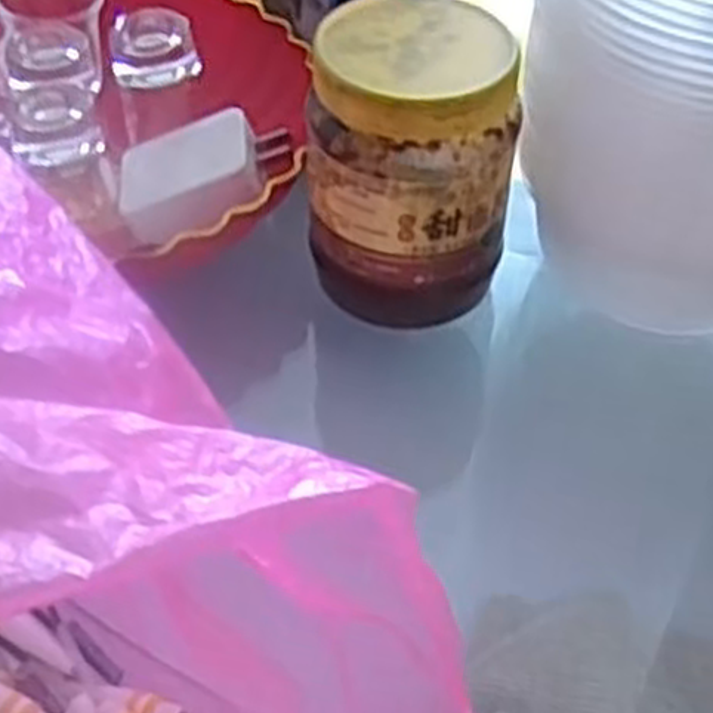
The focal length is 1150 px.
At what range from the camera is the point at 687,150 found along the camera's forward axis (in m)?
0.38

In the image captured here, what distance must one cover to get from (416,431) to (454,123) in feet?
0.63

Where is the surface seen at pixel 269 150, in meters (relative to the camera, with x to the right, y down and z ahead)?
(-0.035, -0.084, 0.478)

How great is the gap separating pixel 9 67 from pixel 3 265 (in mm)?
232

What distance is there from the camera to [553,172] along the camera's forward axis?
41.4 centimetres

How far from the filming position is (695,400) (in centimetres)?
49.4

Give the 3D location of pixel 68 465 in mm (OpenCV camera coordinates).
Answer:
(-51, 19, 206)

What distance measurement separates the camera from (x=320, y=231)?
43.6 centimetres

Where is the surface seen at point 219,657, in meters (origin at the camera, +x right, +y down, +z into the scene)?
(-0.039, 0.086, 0.326)

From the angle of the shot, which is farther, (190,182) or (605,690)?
(190,182)

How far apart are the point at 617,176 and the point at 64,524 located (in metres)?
0.27

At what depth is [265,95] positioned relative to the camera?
0.51m

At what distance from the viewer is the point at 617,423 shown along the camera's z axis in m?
0.52

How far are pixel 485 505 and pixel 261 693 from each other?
0.26 m

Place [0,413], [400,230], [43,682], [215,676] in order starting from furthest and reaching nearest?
[400,230] > [43,682] > [215,676] > [0,413]

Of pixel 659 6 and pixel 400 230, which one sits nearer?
pixel 659 6

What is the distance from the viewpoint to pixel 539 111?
39.9 centimetres

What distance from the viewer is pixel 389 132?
0.38 meters

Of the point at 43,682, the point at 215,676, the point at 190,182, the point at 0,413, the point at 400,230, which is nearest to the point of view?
the point at 0,413

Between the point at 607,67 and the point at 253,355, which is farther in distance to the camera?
the point at 253,355

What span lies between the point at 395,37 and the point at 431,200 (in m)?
0.06

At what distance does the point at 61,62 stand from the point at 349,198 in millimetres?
150

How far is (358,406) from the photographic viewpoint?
525 mm
